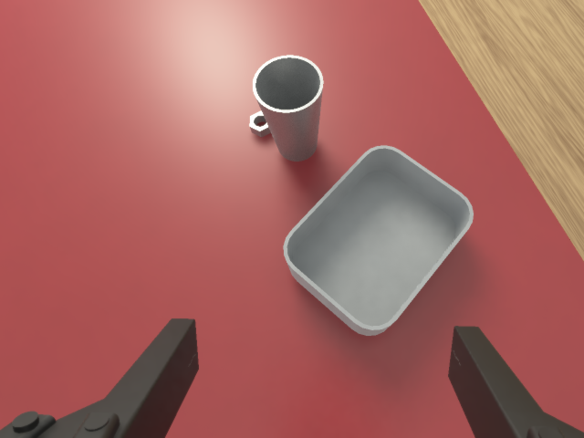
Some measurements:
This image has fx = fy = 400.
Q: Can you estimate how far the cup near (290, 92) is from the bin near (377, 238)?
[A] 30.3 centimetres
[B] 18.7 centimetres
A: B
Q: How far is the point at (182, 192) to the nut near (258, 130)?
[A] 4.7 centimetres
[B] 11.6 centimetres
[C] 7.4 centimetres
A: B
Q: How far off is the nut near (258, 130) from whoever took this picture?
[A] 5.7 centimetres
[B] 23.9 centimetres
[C] 11.7 centimetres
[D] 49.0 centimetres
A: D
Q: Okay, the point at (395, 65) versus the point at (411, 290): which one's closer to the camera?
[A] the point at (411, 290)
[B] the point at (395, 65)
A: A
